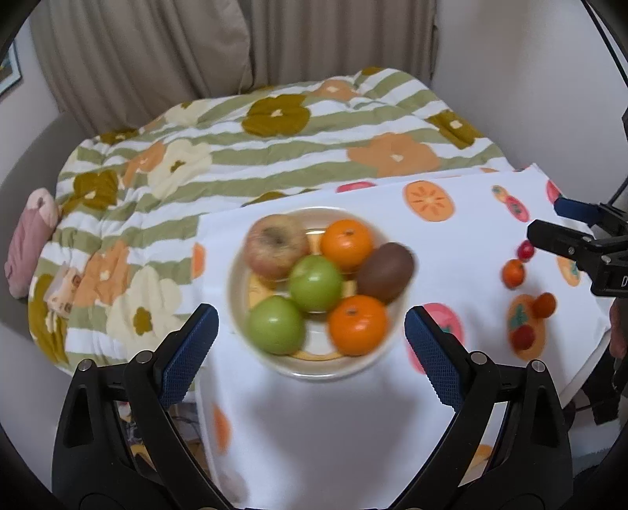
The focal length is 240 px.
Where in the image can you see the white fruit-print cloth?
(463, 220)

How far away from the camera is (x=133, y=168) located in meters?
0.714

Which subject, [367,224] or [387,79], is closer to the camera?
[367,224]

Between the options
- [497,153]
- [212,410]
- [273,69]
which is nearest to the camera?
[212,410]

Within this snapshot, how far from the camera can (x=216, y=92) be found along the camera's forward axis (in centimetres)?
94.8

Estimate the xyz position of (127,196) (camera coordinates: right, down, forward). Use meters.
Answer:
(-0.631, -0.151, 0.641)

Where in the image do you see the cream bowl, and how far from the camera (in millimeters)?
(236, 298), 247 millimeters

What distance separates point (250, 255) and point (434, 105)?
1.017m

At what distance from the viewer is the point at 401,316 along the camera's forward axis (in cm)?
21.5

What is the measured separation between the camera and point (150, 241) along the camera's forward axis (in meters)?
0.577

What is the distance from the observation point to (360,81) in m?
0.971

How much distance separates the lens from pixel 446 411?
17.9cm

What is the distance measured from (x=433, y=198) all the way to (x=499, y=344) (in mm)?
237

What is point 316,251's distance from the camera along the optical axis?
0.291 meters

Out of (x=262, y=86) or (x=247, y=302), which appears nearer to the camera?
(x=247, y=302)

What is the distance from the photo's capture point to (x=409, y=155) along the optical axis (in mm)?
661

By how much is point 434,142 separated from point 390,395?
76.0 centimetres

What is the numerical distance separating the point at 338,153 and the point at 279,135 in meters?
0.232

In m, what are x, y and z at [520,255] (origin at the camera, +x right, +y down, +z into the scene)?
(0.314, 0.023, 0.265)
